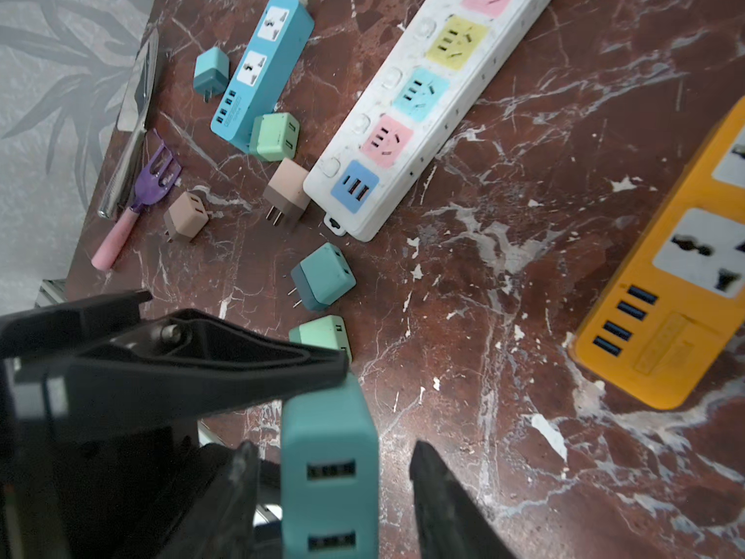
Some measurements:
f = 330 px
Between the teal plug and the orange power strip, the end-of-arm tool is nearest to the teal plug.
